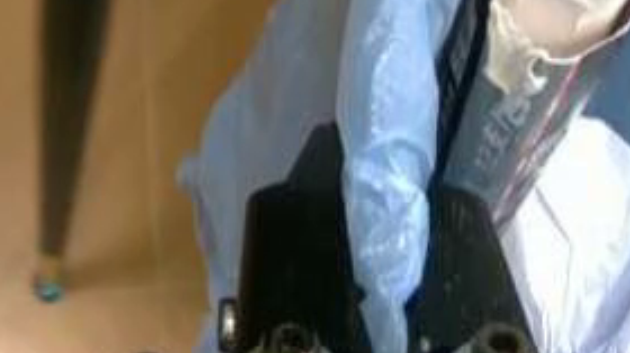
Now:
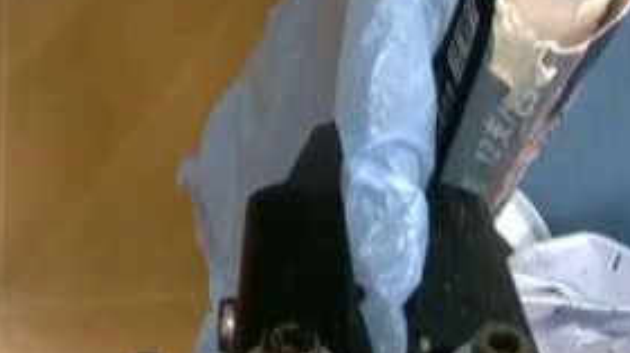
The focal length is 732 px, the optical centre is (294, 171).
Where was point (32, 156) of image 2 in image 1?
[180, 145]
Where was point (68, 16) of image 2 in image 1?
[203, 14]
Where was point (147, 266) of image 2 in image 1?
hidden
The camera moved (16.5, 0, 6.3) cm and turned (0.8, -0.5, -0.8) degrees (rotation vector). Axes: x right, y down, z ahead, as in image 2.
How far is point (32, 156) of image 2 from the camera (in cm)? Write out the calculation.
Same point in image 1: (180, 145)
Lens distortion: small
With the camera's turn undone = (180, 145) rotated by (-0.8, 0.5, 0.8) degrees = (187, 154)
Parallax in x = 187 - 32 = 155 px
Pixels from centre = 187 - 294 = -107 px
Depth = (focal length * move right - pixels from centre * move ahead) / parallax = (732 * 16.5 - (-107) * 6.3) / 155 = (12078 - (-674.1)) / 155 = 12752.1 / 155 = 82.3 cm
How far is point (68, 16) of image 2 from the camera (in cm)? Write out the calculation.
Same point in image 1: (203, 14)
Lens distortion: small, but non-square pixels can throw off triangulation
Depth by eye ≈ 87.1 cm
